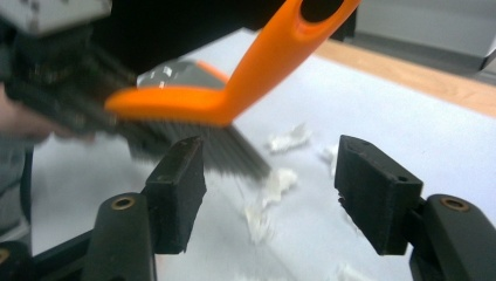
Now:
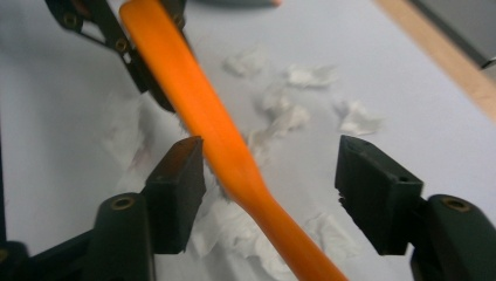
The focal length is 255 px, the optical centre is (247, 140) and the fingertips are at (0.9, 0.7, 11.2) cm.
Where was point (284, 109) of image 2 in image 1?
[269, 176]
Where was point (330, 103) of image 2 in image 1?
[315, 155]
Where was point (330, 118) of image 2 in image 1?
[320, 169]
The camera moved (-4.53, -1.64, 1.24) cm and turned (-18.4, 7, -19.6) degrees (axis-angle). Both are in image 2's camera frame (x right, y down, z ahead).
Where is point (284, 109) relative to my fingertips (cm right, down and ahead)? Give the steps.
In image 1: (269, 176)
Lens distortion: small
Without the rotation = (269, 176) rotated by (18.4, -7, 19.6) degrees = (239, 95)
Disparity in x = 239 − 284 = -45 px
Pixels from centre = 239 − 247 = -8 px
Depth = (focal length × move right − pixels from centre × move ahead) ÷ disparity = (255 × (-4.53) − (-8) × 1.24) ÷ (-45) = (-1155.15 − (-9.92)) ÷ (-45) = -1145.23 ÷ (-45) = 25.4 cm
Right of the camera = (x − centre x) × depth ÷ focal length = (284 − 247) × 25.4 ÷ 255 = 3.7 cm
Down from the camera = (y − centre y) × depth ÷ focal length = (109 − 140) × 25.4 ÷ 255 = -3.1 cm
From the fingertips = (right, down, depth) − fingertips = (3.7, -3.1, 25.4) − (0.9, 0.7, 11.2) = (2.8, -3.8, 14.2) cm
If I closed now, would that point be between the fingertips? no
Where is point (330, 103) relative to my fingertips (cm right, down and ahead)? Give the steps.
In image 1: (315, 155)
Lens distortion: small
Without the rotation = (315, 155) rotated by (18.4, -7, 19.6) degrees = (289, 91)
Disparity in x = 289 − 330 = -41 px
Pixels from centre = 289 − 247 = 42 px
Depth = (focal length × move right − pixels from centre × move ahead) ÷ disparity = (255 × (-4.53) − 42 × 1.24) ÷ (-41) = (-1155.15 − 52.08) ÷ (-41) = -1207.23 ÷ (-41) = 29.4 cm
Right of the camera = (x − centre x) × depth ÷ focal length = (330 − 247) × 29.4 ÷ 255 = 9.6 cm
Down from the camera = (y − centre y) × depth ÷ focal length = (103 − 140) × 29.4 ÷ 255 = -4.3 cm
From the fingertips = (right, down, depth) − fingertips = (9.6, -4.3, 29.4) − (0.9, 0.7, 11.2) = (8.7, -5.0, 18.2) cm
If I closed now, would that point be between the fingertips? no
